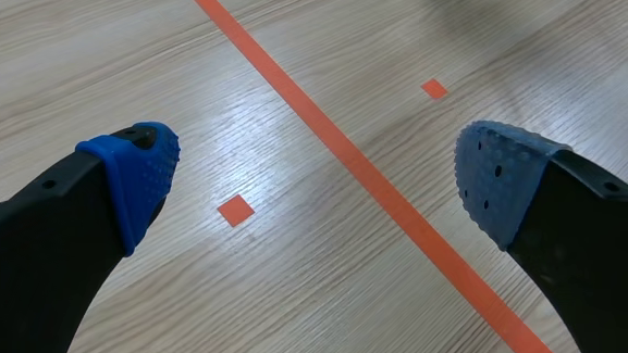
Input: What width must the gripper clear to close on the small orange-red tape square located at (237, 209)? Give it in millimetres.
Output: Approximately 20 mm.
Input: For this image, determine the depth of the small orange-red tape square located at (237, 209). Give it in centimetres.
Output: Approximately 31.4 cm.
